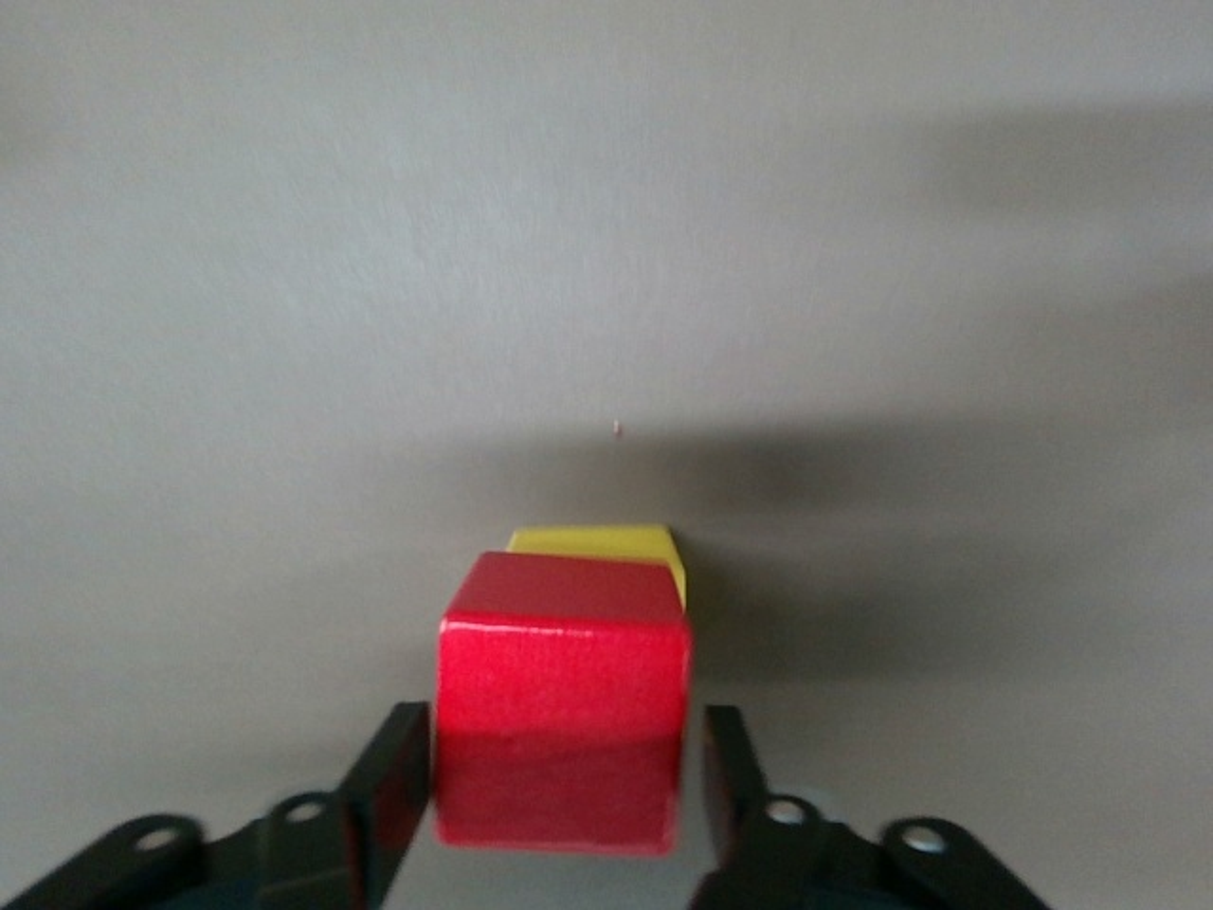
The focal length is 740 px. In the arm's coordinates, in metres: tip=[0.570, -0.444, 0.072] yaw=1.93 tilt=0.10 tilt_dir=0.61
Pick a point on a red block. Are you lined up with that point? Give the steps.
Red block: at (563, 709)
Where the gripper would land: (566, 741)
Error right in the picture ≈ 0.000 m
Error up in the picture ≈ 0.015 m
Picture right, in the arm's axes = (cos(yaw), sin(yaw)) = (cos(1.93), sin(1.93)) = (-0.352, 0.936)
Picture up, in the arm's axes = (-sin(yaw), cos(yaw)) = (-0.936, -0.352)
Move = error right · picture right + error up · picture up = 0.000 · (-0.352, 0.936) + 0.015 · (-0.936, -0.352) = (-0.014, -0.005) m
Target = tip + move = (0.570, -0.444) + (-0.014, -0.005) = (0.556, -0.449) m
Length of the move = √((-0.014)² + (-0.005)²) = 0.015 m
Lined up (within 0.02 m)? 0.015 < 0.02, so yes
